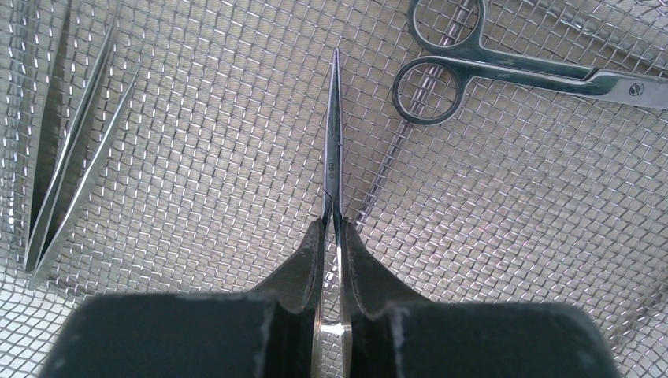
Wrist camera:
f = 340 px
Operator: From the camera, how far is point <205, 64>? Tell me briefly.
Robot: The range from the camera to point <205, 64> is 13.4 centimeters.
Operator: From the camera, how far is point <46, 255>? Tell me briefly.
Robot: The range from the camera to point <46, 255> is 17.0 centimeters.
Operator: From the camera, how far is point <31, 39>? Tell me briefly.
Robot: The range from the camera to point <31, 39> is 13.3 centimeters.
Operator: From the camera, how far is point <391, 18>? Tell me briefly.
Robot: The range from the camera to point <391, 18> is 12.5 centimeters.
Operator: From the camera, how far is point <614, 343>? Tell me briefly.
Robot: The range from the camera to point <614, 343> is 17.6 centimeters.
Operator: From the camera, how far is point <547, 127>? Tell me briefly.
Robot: The range from the camera to point <547, 127> is 13.7 centimeters.
